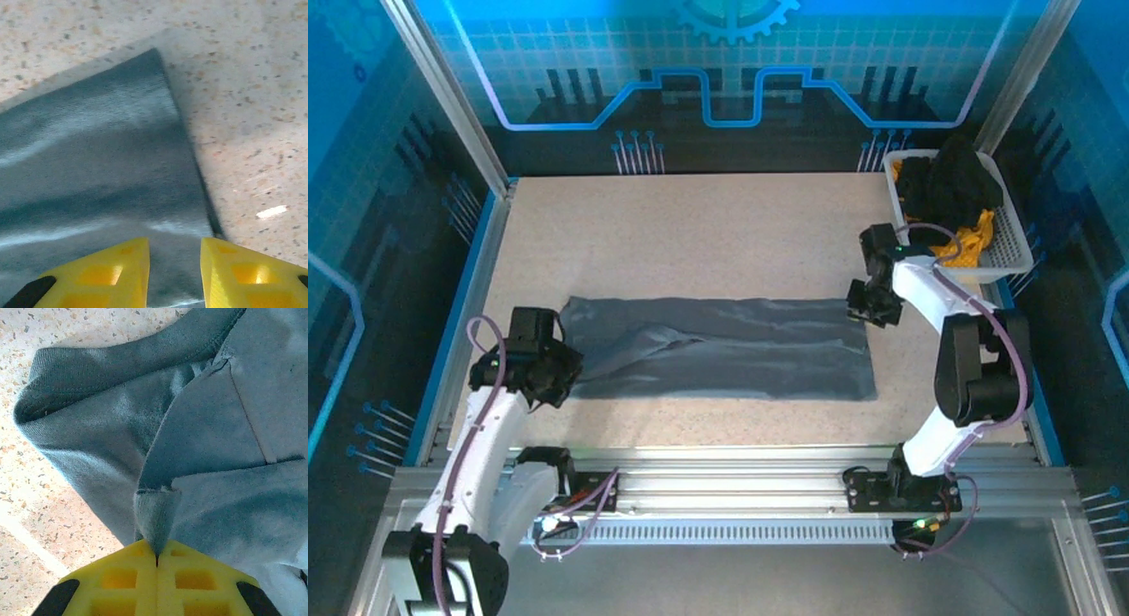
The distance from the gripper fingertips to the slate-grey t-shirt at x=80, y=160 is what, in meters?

0.073

